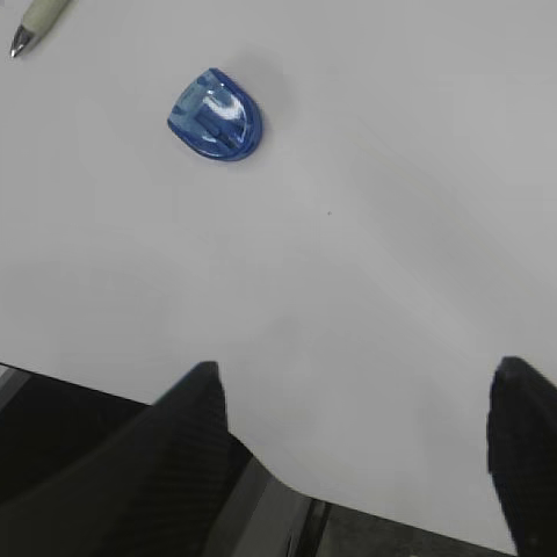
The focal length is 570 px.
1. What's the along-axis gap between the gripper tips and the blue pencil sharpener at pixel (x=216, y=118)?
The blue pencil sharpener at pixel (x=216, y=118) is 17.1 centimeters ahead.
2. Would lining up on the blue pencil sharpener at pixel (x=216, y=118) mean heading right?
Nope
